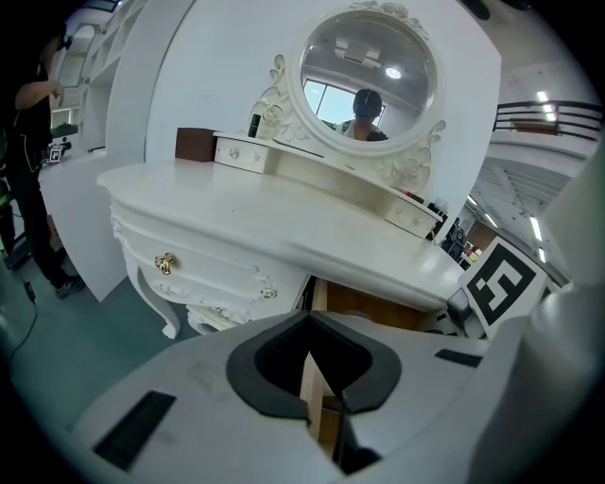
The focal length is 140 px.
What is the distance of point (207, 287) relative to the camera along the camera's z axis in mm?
194

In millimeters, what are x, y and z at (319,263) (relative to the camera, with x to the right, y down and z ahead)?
(14, 20, 136)

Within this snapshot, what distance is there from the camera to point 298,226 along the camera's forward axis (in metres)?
0.175

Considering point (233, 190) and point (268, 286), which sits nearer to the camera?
point (268, 286)

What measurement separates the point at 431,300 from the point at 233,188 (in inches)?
13.11

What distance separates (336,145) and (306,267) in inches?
16.82

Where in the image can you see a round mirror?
(370,81)

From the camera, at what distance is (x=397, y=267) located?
167 millimetres

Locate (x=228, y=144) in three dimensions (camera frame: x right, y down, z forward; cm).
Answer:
(-21.6, -27.7, 32.8)

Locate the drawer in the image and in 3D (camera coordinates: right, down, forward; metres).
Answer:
(364, 307), at (0.120, 0.133, 0.264)

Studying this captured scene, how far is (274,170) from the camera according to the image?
44.1 centimetres

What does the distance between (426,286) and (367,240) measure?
106mm

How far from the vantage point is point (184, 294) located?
211 millimetres

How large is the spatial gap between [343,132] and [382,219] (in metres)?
0.311

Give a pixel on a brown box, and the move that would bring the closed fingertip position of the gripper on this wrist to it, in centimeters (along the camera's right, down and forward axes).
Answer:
[194, 144], offset (-32.8, -33.8, 19.3)

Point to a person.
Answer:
[23, 142]

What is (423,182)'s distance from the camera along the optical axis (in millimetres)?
399

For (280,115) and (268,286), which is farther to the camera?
(280,115)

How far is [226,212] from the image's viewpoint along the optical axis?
0.153m

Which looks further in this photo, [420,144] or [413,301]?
[420,144]

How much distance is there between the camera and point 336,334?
0.242 ft
